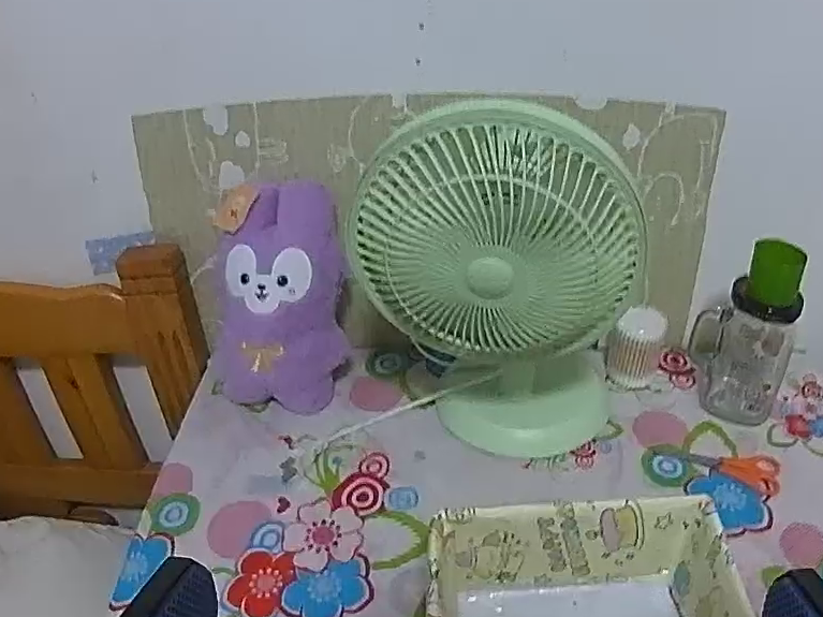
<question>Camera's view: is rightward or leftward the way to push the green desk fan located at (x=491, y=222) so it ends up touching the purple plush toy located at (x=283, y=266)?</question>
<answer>leftward</answer>
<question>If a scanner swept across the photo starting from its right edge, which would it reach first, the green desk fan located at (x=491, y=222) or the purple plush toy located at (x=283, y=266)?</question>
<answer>the green desk fan</answer>
